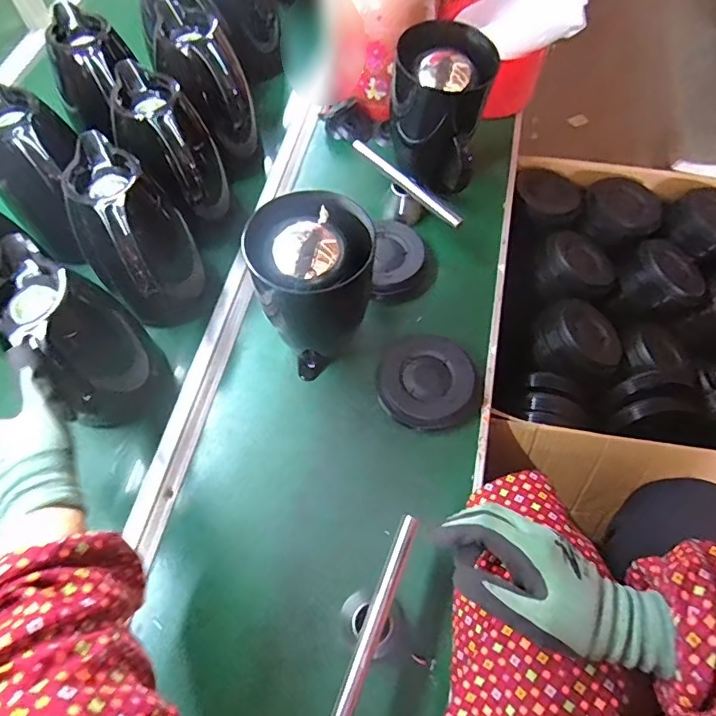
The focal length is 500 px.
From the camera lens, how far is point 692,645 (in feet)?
1.050

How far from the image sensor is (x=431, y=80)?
65.0cm

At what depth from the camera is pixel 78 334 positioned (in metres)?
0.483

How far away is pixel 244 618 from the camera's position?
49.9cm

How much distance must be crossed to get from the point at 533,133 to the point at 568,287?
1.451 meters

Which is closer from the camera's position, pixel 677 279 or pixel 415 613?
pixel 415 613

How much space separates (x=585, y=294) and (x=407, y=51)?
1.408 ft

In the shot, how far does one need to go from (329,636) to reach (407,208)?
552 millimetres

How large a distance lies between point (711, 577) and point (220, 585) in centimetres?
43.4

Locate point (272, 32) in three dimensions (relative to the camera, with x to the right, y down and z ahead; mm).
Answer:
(-146, -554, 849)

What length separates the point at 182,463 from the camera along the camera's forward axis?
0.576 metres

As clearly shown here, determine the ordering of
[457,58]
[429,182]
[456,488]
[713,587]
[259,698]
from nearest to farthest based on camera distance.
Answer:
[713,587] → [259,698] → [456,488] → [457,58] → [429,182]

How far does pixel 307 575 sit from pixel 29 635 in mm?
281

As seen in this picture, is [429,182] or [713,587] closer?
[713,587]

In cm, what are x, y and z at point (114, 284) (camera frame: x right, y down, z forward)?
(-29.4, -8.9, 59.8)

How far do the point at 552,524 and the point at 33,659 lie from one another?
1.315 feet

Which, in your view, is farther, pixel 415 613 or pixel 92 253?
pixel 92 253

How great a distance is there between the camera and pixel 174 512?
551mm

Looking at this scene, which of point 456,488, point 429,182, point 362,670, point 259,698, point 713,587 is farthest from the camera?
point 429,182

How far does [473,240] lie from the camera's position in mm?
739

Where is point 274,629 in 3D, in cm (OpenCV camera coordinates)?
(-8.4, 27.3, 49.5)

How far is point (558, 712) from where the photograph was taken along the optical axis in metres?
0.374

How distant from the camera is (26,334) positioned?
42.4 cm
